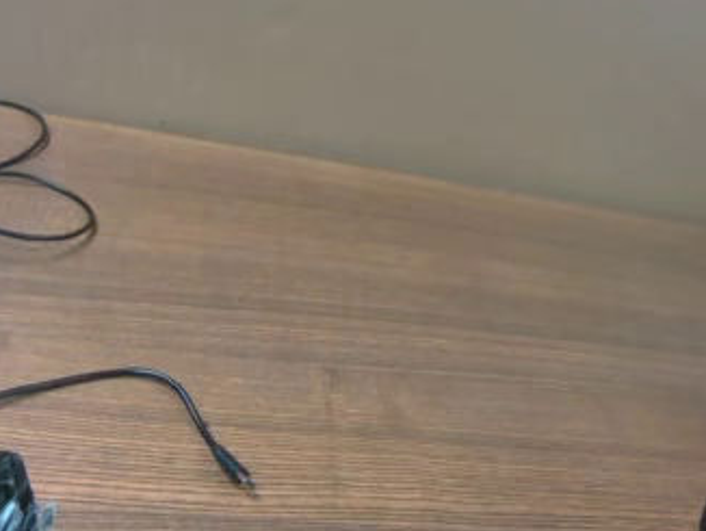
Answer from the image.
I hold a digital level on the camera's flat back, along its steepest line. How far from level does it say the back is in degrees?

59

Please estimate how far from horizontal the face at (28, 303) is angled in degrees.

0

